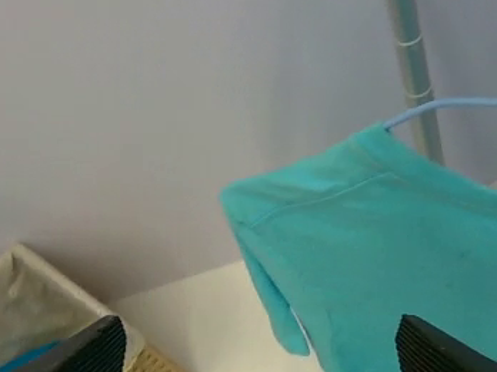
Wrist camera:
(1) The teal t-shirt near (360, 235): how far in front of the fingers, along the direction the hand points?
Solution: ~151 millimetres
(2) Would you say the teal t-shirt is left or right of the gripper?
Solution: right
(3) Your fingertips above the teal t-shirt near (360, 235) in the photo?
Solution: no
